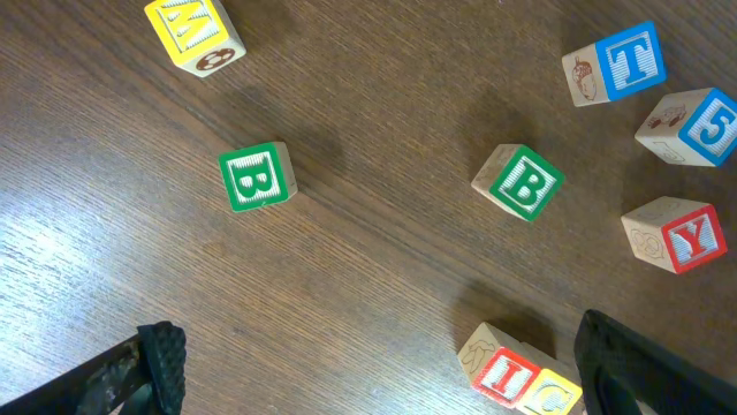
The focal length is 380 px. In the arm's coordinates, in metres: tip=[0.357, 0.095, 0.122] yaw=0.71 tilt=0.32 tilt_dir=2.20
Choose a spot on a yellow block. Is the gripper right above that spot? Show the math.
Yellow block: at (554, 393)
Going straight down, the gripper lands at: (361, 234)
Error right in the picture ~ 0.112 m
Error up in the picture ~ -0.086 m
Picture right, in the arm's axes = (cos(yaw), sin(yaw)) = (cos(0.71), sin(0.71)) = (0.758, 0.652)
Picture up, in the arm's axes = (-sin(yaw), cos(yaw)) = (-0.652, 0.758)
Move = error right * picture right + error up * picture up = 0.112 * (0.758, 0.652) + (-0.086) * (-0.652, 0.758) = (0.141, 0.008) m
Goal = tip + move = (0.357, 0.095) + (0.141, 0.008) = (0.498, 0.103) m
Length of the move = sqrt(0.141**2 + 0.008**2) = 0.141 m
Lined up (within 0.02 m)? 0.141 >= 0.02, so no
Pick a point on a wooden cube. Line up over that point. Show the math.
Wooden cube: at (671, 226)
Going straight down, the gripper lands at: (361, 234)
Error right in the picture ~ 0.167 m
Error up in the picture ~ 0.012 m
Picture right, in the arm's axes = (cos(yaw), sin(yaw)) = (cos(0.71), sin(0.71)) = (0.758, 0.652)
Picture up, in the arm's axes = (-sin(yaw), cos(yaw)) = (-0.652, 0.758)
Move = error right * picture right + error up * picture up = 0.167 * (0.758, 0.652) + 0.012 * (-0.652, 0.758) = (0.119, 0.118) m
Goal = tip + move = (0.357, 0.095) + (0.119, 0.118) = (0.476, 0.213) m
Length of the move = sqrt(0.119**2 + 0.118**2) = 0.168 m
Lined up already (within 0.02 m)? 0.168 >= 0.02, so no
